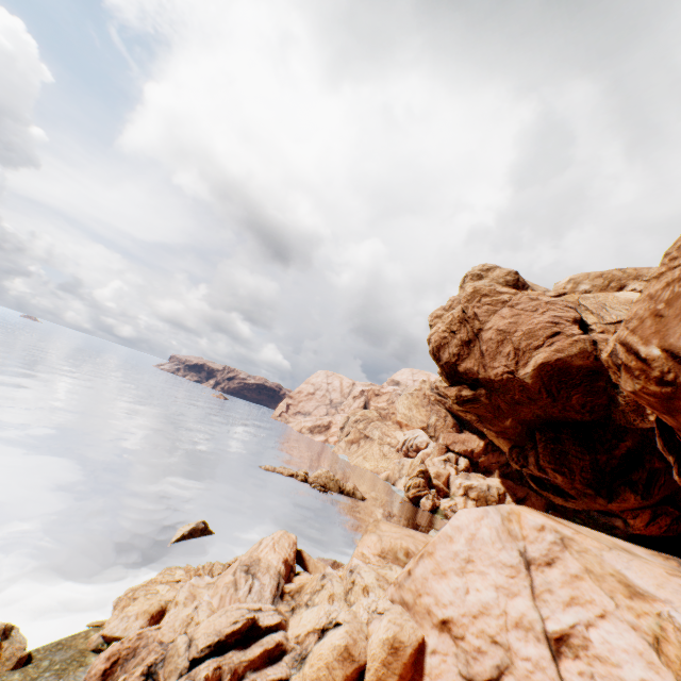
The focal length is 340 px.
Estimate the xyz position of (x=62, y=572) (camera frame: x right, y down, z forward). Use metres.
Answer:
(-14.03, 11.73, 17.17)

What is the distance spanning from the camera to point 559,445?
1499 inches

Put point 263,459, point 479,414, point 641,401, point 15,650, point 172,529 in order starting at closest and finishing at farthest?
1. point 641,401
2. point 15,650
3. point 172,529
4. point 479,414
5. point 263,459

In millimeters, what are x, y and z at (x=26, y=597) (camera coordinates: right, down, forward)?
(-13888, 11350, 15039)

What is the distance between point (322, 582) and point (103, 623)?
10.7 metres

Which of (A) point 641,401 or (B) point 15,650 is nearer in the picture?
(A) point 641,401

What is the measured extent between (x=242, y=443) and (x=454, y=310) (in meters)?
46.9

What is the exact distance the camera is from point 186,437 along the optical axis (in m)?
55.2

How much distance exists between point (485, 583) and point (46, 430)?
147ft

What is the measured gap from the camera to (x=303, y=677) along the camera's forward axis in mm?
9664

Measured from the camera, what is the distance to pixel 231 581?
13047 millimetres

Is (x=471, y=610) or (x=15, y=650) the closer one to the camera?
(x=471, y=610)

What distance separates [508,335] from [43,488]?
43.0 m

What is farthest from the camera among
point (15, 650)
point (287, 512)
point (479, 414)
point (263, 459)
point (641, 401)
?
point (263, 459)

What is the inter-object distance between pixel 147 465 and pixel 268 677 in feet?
108

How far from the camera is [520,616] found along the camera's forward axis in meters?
9.11

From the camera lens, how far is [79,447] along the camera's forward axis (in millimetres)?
35062

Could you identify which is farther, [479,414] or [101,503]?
[479,414]

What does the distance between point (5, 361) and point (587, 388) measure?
9716 centimetres

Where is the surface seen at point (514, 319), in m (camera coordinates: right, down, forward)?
(19.10, -2.28, 37.38)

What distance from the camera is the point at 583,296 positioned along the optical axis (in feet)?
129

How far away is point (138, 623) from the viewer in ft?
42.4

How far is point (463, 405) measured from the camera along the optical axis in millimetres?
42188
